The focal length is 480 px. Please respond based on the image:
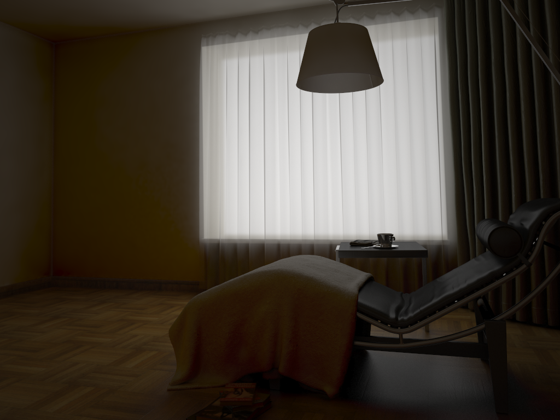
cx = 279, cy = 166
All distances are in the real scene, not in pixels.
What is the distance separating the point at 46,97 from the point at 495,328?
15.0 ft

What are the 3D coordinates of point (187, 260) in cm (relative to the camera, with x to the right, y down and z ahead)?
(-84, 85, 439)

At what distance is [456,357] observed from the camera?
8.01 ft

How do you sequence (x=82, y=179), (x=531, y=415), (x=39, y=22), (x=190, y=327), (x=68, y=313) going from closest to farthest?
(x=531, y=415) < (x=190, y=327) < (x=68, y=313) < (x=39, y=22) < (x=82, y=179)

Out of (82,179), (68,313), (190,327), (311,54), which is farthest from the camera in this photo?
(82,179)

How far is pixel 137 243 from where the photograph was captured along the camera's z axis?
456 cm

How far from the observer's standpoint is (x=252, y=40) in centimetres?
423

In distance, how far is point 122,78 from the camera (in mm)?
4712

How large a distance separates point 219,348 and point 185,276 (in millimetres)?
2295

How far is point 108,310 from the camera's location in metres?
3.66

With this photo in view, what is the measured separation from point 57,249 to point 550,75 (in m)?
4.53

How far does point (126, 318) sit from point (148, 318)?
0.16 metres

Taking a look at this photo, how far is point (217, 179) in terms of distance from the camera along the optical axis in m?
4.27

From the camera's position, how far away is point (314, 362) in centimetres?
203

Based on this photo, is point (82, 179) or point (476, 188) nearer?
point (476, 188)

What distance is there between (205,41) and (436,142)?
86.4 inches

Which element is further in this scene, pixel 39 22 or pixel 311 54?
pixel 39 22

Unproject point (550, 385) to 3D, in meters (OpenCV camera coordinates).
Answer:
(1.16, 0.94, 2.06)

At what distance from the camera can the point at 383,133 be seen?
3858mm

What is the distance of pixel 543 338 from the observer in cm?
274

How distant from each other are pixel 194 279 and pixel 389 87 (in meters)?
2.38

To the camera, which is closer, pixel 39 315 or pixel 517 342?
pixel 517 342

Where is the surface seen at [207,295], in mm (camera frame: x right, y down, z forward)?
(-333, 593, 2220)
